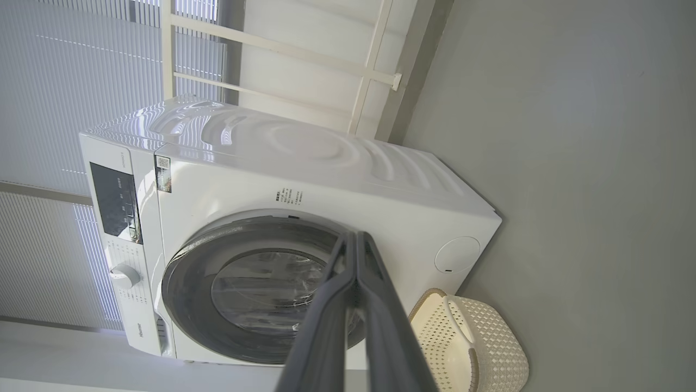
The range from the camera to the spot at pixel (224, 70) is 109.6 cm.
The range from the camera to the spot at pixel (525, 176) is 54.7 cm.
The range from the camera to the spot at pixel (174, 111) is 57.4 cm.
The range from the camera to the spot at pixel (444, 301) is 49.8 cm.
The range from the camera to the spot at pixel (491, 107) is 68.9 cm.
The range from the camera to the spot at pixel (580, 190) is 42.9 cm.
